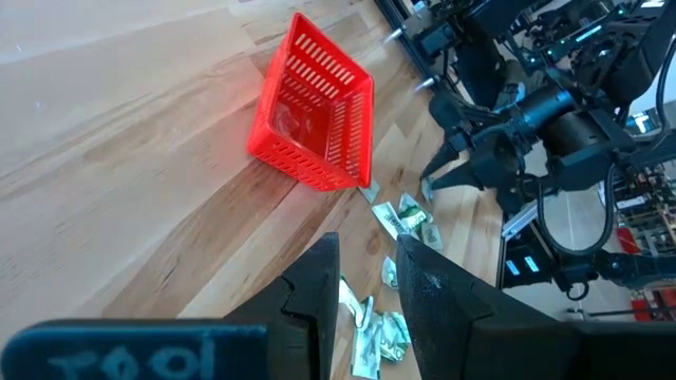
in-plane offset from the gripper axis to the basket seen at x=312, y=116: Left 4.3 cm, up 0.6 cm.
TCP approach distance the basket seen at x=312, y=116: 28.8 cm.
